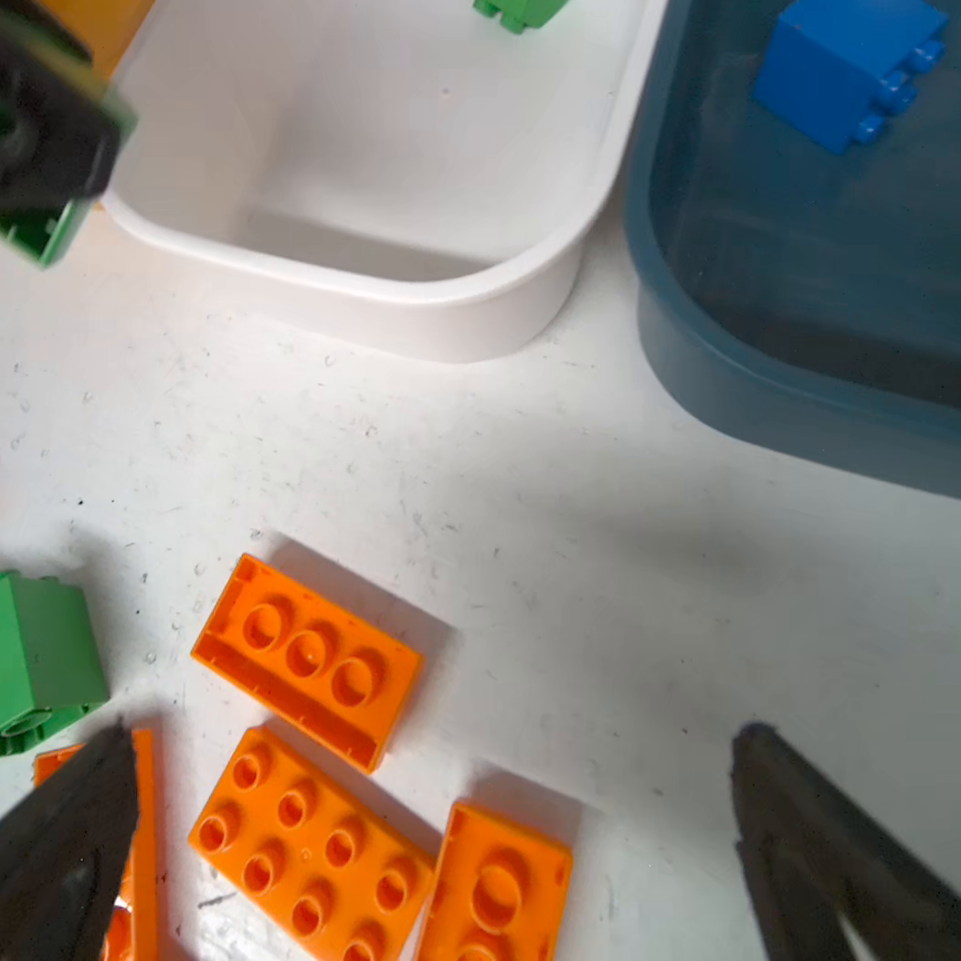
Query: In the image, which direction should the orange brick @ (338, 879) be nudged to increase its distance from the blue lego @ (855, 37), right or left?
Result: Left
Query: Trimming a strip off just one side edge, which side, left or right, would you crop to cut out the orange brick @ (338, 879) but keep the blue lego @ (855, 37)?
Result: Left
